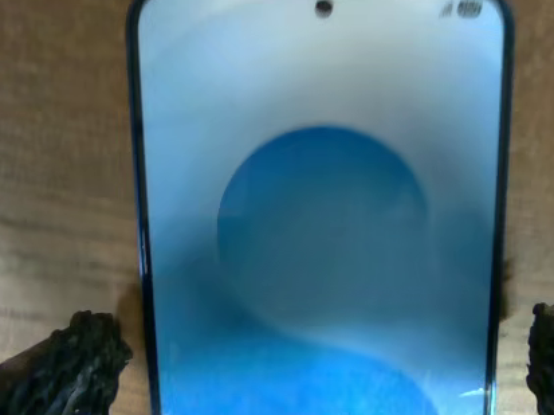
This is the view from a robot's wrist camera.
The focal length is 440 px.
how far do I still have to push forward to be even with the phone at pixel (319, 89) About 1.9 cm.
Vertically, in the gripper's view, how far is the phone at pixel (319, 89) from the jaws' center line? Up 5.0 cm.
